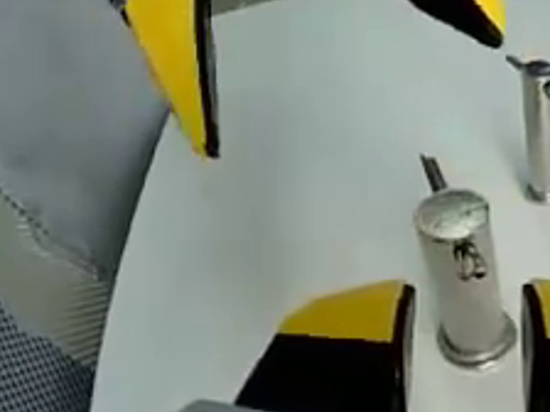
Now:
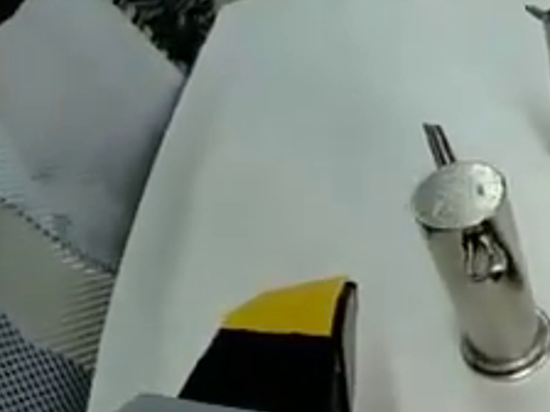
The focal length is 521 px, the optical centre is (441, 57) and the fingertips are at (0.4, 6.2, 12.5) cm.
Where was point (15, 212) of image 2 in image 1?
[11, 203]
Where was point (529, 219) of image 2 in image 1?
[497, 237]
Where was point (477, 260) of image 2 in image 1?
[465, 264]
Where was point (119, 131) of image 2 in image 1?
[111, 131]
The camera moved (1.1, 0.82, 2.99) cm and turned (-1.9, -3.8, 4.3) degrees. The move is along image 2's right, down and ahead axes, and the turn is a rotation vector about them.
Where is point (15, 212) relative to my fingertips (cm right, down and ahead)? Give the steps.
Match in image 1: (11, 203)
Lens distortion: too large to triangulate
Depth by eye ≈ 19.7 cm
Right of the camera ≈ -22.5 cm
Down from the camera ≈ 8.2 cm
Offset = (right, down, depth) - fingertips = (-22.5, 8.2, 19.7) - (0.4, 6.2, 12.5) = (-22.9, 2.0, 7.2) cm
Between the fingers? no
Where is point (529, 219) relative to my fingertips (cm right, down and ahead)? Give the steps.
Match in image 1: (497, 237)
Lens distortion: small
Corrected for the turn = (497, 237) rotated by (1.9, 3.8, -4.3) degrees = (544, 214)
Shift in x = 544 - 529 = 15 px
Pixels from centre = 544 - 441 = 103 px
Depth = (focal length * move right - pixels from centre * move ahead) / shift = (521 * 1.1 - 103 * 2.99) / 15 = (573.1 - 307.97) / 15 = 265.13 / 15 = 17.7 cm
Right of the camera ≈ 3.1 cm
Down from the camera ≈ 5.8 cm
Offset = (right, down, depth) - fingertips = (3.1, 5.8, 17.7) - (0.4, 6.2, 12.5) = (2.7, -0.4, 5.2) cm
Between the fingers? no
